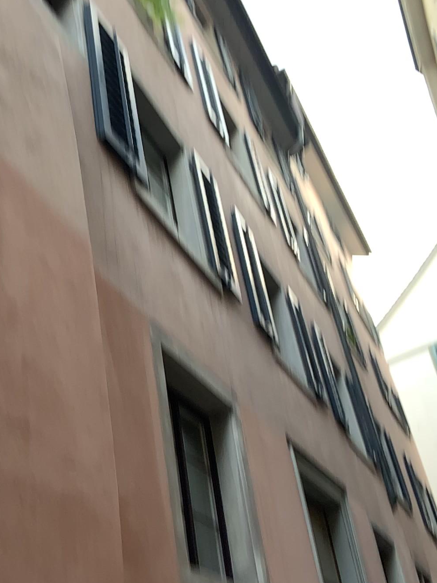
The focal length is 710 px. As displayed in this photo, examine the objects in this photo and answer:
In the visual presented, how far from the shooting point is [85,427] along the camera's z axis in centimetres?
258

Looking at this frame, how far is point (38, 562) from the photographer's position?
6.68ft

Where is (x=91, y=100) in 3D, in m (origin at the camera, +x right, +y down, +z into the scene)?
(-0.77, -1.15, 4.32)

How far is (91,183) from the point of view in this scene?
150 inches

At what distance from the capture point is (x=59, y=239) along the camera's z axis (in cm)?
304

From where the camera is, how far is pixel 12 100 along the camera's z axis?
315 cm

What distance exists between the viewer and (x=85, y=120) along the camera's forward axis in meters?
4.06

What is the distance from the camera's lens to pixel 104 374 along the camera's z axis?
9.92 feet

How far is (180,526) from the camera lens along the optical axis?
365cm

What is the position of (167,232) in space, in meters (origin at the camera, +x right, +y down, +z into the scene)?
(-0.35, -0.40, 4.88)

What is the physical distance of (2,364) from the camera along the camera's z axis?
7.37 ft

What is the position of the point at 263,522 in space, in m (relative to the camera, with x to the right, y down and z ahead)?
(0.30, 1.52, 4.61)
